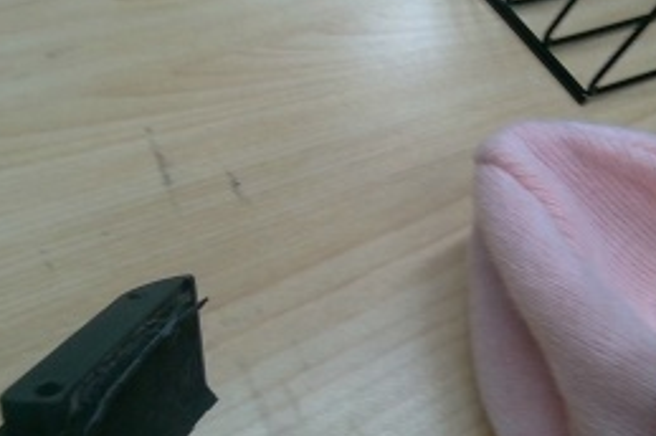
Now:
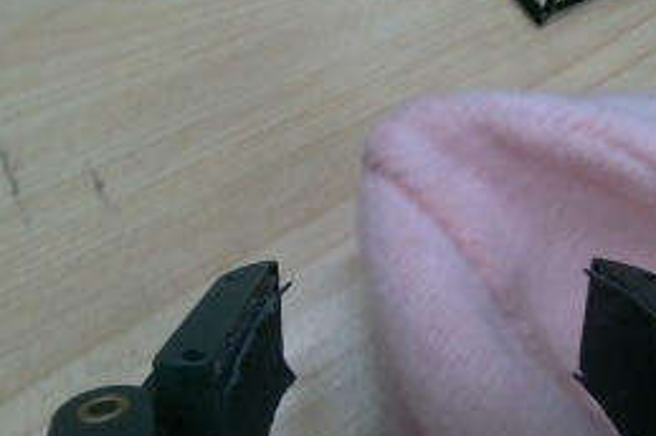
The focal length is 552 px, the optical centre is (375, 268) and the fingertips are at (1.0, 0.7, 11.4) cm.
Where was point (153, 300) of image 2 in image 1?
[276, 273]
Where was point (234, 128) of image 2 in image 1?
[344, 153]
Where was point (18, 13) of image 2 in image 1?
[176, 57]
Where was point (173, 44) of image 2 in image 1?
[297, 90]
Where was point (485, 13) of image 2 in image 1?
[539, 92]
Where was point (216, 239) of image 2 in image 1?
[329, 232]
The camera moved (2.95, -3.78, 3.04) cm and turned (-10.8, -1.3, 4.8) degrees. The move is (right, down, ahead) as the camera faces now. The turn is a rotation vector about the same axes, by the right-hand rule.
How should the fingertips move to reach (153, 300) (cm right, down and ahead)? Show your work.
Match in image 1: (276, 273)
Lens distortion: small
With the camera's turn undone = (276, 273) rotated by (10.8, 1.3, -4.8) degrees = (284, 176)
Parallax in x = 284 - 153 = 131 px
Pixels from centre = 284 - 375 = -91 px
Depth = (focal length × move right - pixels from centre × move ahead) / parallax = (552 × 2.95 - (-91) × 3.04) / 131 = (1628.4 - (-276.64)) / 131 = 1905.04 / 131 = 14.5 cm
Right of the camera = (x - centre x) × depth / focal length = (153 - 375) × 14.5 / 552 = -5.8 cm
Down from the camera = (y - centre y) × depth / focal length = (300 - 268) × 14.5 / 552 = 0.8 cm
Offset = (right, down, depth) - fingertips = (-5.8, 0.8, 14.5) - (1.0, 0.7, 11.4) = (-6.8, 0.1, 3.1) cm
Would closing now pinch that exact spot? no
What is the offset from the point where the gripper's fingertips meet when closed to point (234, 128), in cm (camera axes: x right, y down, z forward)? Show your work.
Match in image 1: (344, 153)
Lens distortion: small
With the camera's turn undone = (344, 153) rotated by (10.8, 1.3, -4.8) degrees = (340, 42)
Parallax in x = 340 - 234 = 106 px
Pixels from centre = 340 - 375 = -35 px
Depth = (focal length × move right - pixels from centre × move ahead) / parallax = (552 × 2.95 - (-35) × 3.04) / 106 = (1628.4 - (-106.4)) / 106 = 1734.8 / 106 = 16.4 cm
Right of the camera = (x - centre x) × depth / focal length = (234 - 375) × 16.4 / 552 = -4.2 cm
Down from the camera = (y - centre y) × depth / focal length = (128 - 268) × 16.4 / 552 = -4.2 cm
Offset = (right, down, depth) - fingertips = (-4.2, -4.2, 16.4) - (1.0, 0.7, 11.4) = (-5.2, -4.9, 5.0) cm
Would closing now pinch that exact spot? no
